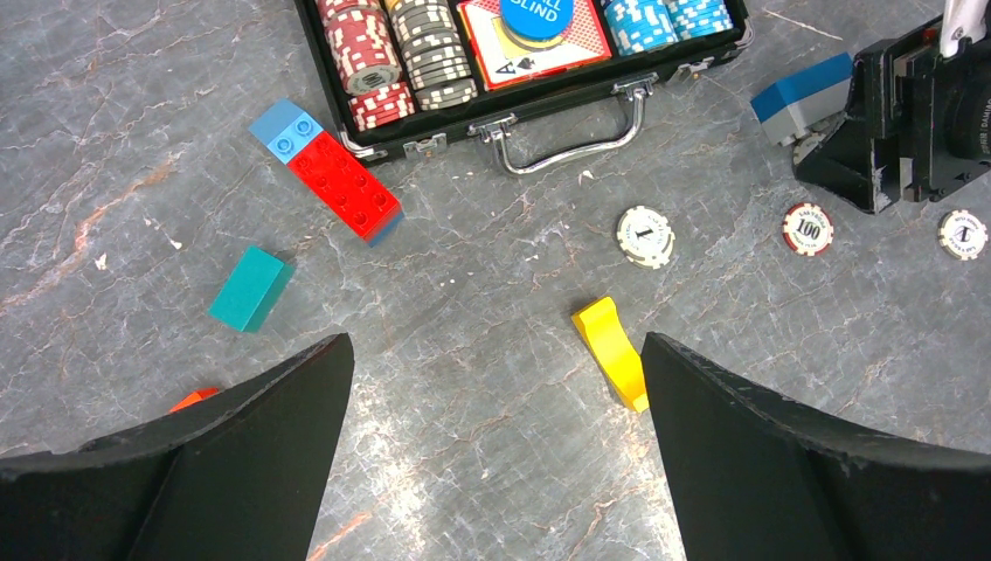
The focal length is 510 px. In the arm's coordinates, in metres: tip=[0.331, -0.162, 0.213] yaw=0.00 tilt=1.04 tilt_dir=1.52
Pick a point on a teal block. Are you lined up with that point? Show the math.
Teal block: at (256, 283)
Where the gripper would land if lowered vertically: (477, 354)
Gap right in the picture ~ -0.139 m
Gap up in the picture ~ 0.043 m
Picture right, in the arm's axes = (cos(yaw), sin(yaw)) = (cos(0.00), sin(0.00)) = (1.000, 0.000)
Picture up, in the arm's axes = (-sin(yaw), cos(yaw)) = (0.000, 1.000)
Move = gap right * picture right + gap up * picture up = -0.139 * (1.000, 0.000) + 0.043 * (0.000, 1.000) = (-0.139, 0.043) m
New position = tip + move = (0.331, -0.162) + (-0.139, 0.043) = (0.192, -0.119) m
Distance to move = sqrt((-0.139)**2 + 0.043**2) = 0.145 m
Lined up (within 0.02 m)? 0.145 >= 0.02, so no
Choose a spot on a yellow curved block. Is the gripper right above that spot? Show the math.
Yellow curved block: at (596, 320)
Where the gripper would land if lowered vertically: (477, 354)
Gap right in the picture ~ 0.078 m
Gap up in the picture ~ 0.021 m
Picture right, in the arm's axes = (cos(yaw), sin(yaw)) = (cos(0.00), sin(0.00)) = (1.000, 0.000)
Picture up, in the arm's axes = (-sin(yaw), cos(yaw)) = (0.000, 1.000)
Move = gap right * picture right + gap up * picture up = 0.078 * (1.000, 0.000) + 0.021 * (0.000, 1.000) = (0.078, 0.021) m
New position = tip + move = (0.331, -0.162) + (0.078, 0.021) = (0.409, -0.141) m
Distance to move = sqrt(0.078**2 + 0.021**2) = 0.081 m
Lined up (within 0.02 m)? 0.081 >= 0.02, so no
